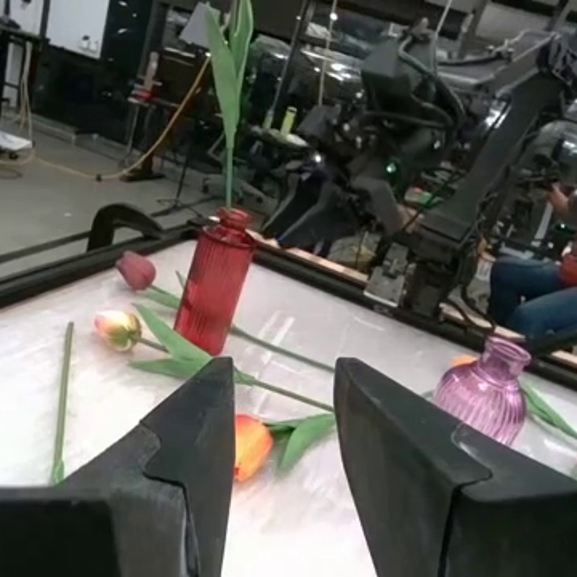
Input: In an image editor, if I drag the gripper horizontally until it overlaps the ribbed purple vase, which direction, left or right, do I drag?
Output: right
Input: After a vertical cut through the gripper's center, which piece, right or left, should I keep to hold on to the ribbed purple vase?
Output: right
